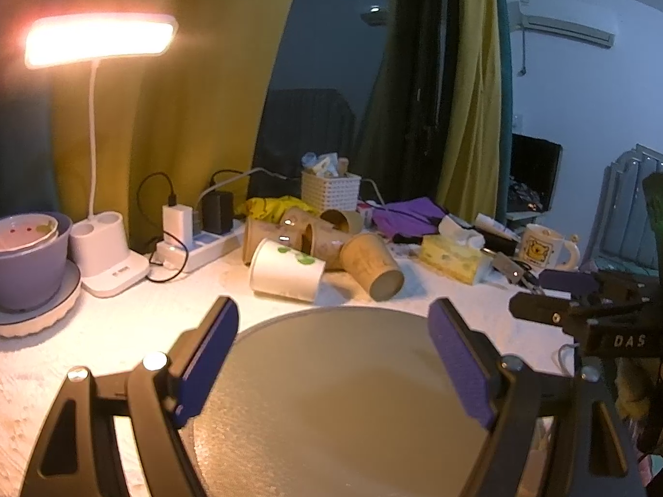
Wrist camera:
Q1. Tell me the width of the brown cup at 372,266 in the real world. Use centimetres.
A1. From the image, the width of the brown cup at 372,266 is estimated at 6.0 centimetres.

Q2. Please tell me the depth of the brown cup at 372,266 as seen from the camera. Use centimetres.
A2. The brown cup at 372,266 has a depth from the camera of 37.5 centimetres.

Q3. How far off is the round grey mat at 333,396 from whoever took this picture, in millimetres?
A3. Relative to the camera, the round grey mat at 333,396 sits at a depth of 218 millimetres.

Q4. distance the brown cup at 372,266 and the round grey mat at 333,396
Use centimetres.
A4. Going straight from the brown cup at 372,266 to the round grey mat at 333,396 covers 18.8 centimetres.

